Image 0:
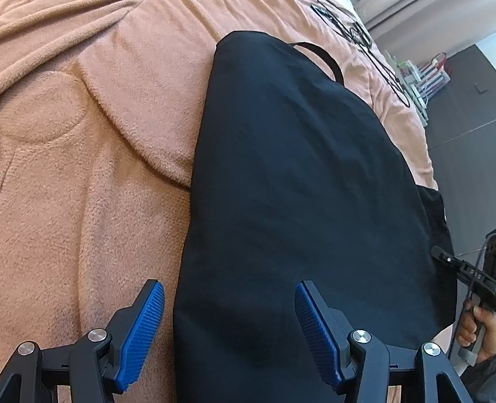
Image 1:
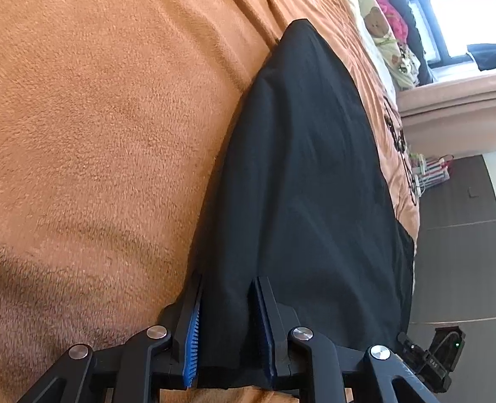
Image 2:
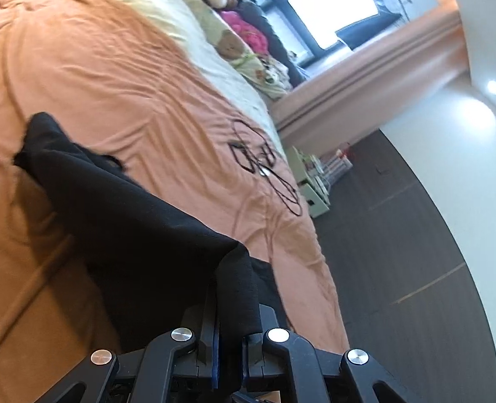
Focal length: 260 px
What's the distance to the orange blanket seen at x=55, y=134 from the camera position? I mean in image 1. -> about 0.075 m
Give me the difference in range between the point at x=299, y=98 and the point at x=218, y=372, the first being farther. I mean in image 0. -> about 0.097 m
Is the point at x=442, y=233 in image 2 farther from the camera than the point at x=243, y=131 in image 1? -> yes
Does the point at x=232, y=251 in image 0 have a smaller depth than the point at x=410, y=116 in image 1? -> yes
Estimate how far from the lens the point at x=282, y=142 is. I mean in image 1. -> about 0.173 m
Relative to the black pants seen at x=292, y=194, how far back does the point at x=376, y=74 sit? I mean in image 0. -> about 0.291 m
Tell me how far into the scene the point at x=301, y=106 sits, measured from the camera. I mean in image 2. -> about 1.638 m
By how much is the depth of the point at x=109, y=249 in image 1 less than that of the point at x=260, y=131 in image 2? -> 0.936 m
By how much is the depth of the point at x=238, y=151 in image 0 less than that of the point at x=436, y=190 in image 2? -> 1.306 m
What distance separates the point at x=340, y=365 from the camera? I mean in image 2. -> about 0.064 m
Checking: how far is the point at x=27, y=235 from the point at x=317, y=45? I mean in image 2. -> about 2.765 m
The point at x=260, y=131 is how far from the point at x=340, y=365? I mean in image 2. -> about 1.016 m
